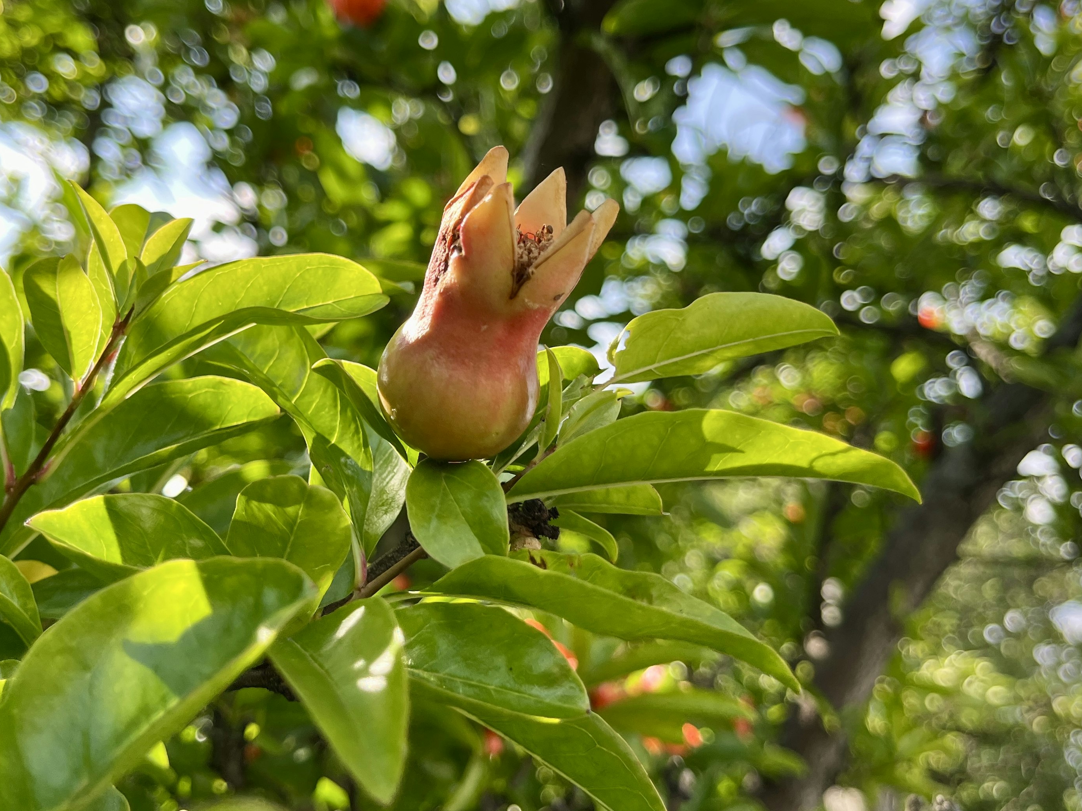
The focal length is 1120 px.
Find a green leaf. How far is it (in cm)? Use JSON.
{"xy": [702, 454], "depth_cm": 17.4}
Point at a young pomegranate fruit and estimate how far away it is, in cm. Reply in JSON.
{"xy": [485, 313], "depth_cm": 17.5}
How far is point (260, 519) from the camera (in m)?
0.161
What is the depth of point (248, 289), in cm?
18.1
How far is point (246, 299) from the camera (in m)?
0.182
